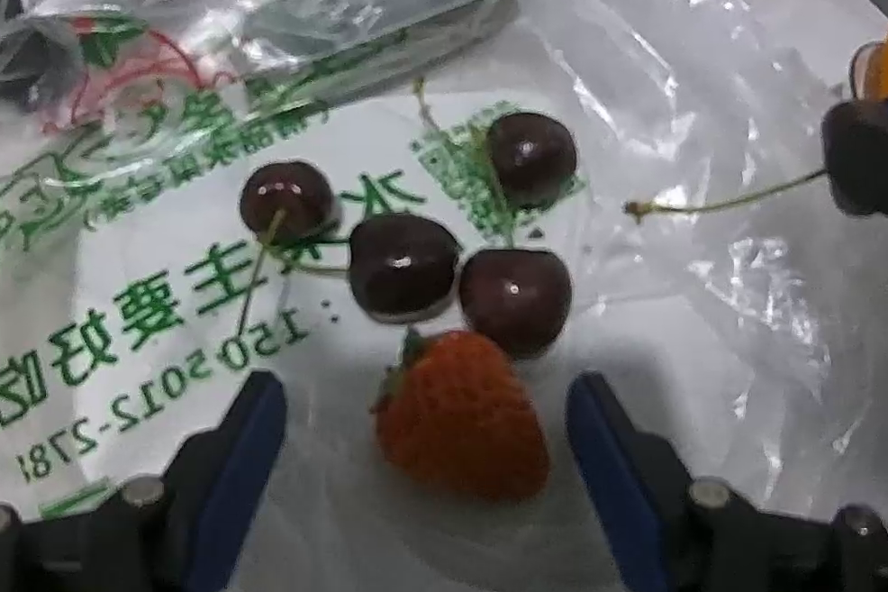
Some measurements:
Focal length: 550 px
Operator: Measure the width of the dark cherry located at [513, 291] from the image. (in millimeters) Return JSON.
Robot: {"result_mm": 26}
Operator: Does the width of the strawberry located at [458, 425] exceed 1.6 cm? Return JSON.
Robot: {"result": true}
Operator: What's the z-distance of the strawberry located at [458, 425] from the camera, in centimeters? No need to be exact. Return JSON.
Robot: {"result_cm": 10}
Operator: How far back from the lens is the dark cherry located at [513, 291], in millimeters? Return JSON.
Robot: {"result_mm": 125}
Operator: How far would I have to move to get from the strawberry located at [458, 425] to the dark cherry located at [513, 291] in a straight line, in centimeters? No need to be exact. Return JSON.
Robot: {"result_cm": 4}
